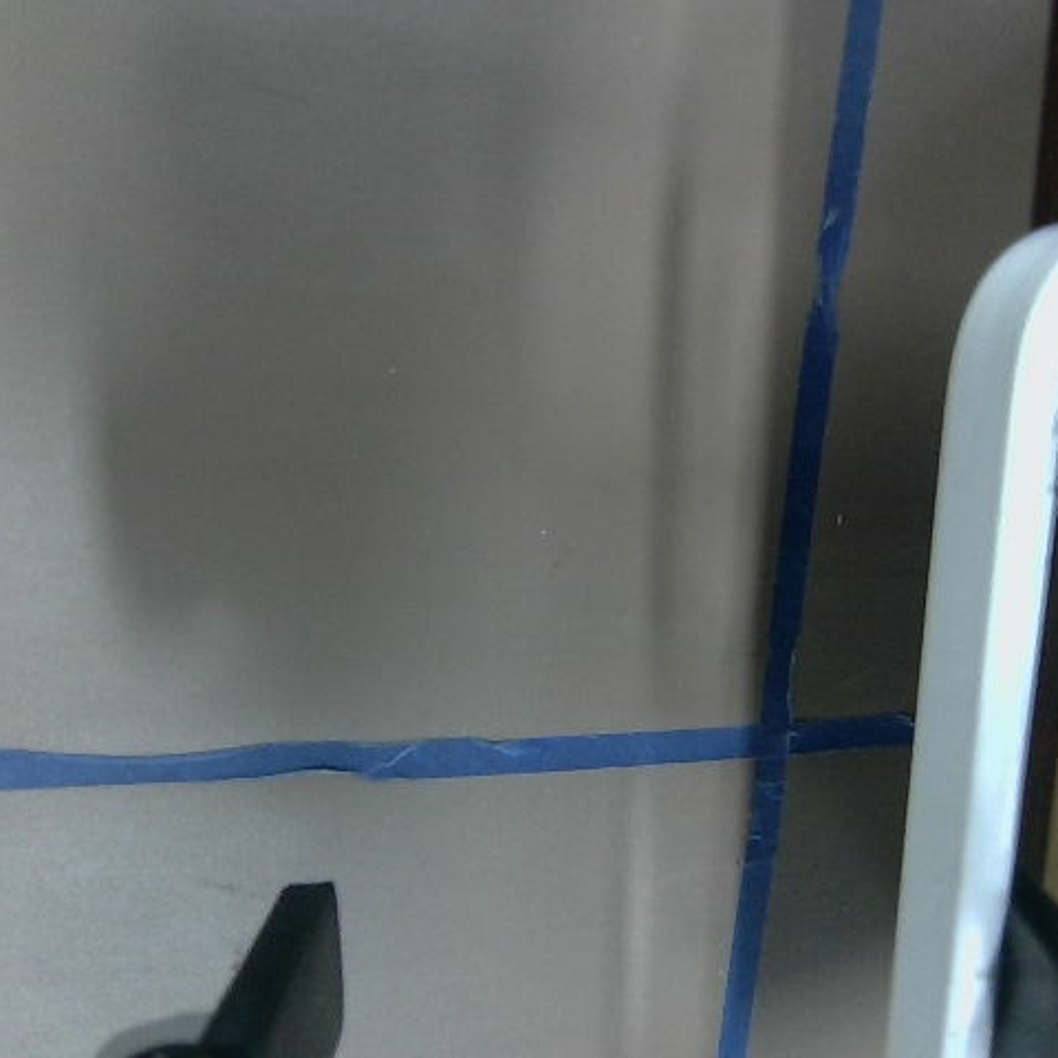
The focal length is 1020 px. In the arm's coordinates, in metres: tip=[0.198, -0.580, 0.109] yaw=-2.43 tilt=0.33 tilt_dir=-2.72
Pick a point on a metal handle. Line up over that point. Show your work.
Metal handle: pixel (977, 664)
Going straight down, the gripper lands at: (472, 668)
Offset right in the picture ≈ 0.045 m
Offset up in the picture ≈ 0.039 m
Picture right, in the arm's axes = (cos(yaw), sin(yaw)) = (cos(-2.43), sin(-2.43)) = (-0.757, -0.653)
Picture up, in the arm's axes = (-sin(yaw), cos(yaw)) = (0.653, -0.757)
Move = offset right × picture right + offset up × picture up = 0.045 × (-0.757, -0.653) + 0.039 × (0.653, -0.757) = (-0.009, -0.059) m
Target = tip + move = (0.198, -0.580) + (-0.009, -0.059) = (0.189, -0.639) m
Distance to move = √((-0.009)² + (-0.059)²) = 0.060 m
Lined up before moving (within 0.02 m)? 0.060 ≥ 0.02, so no
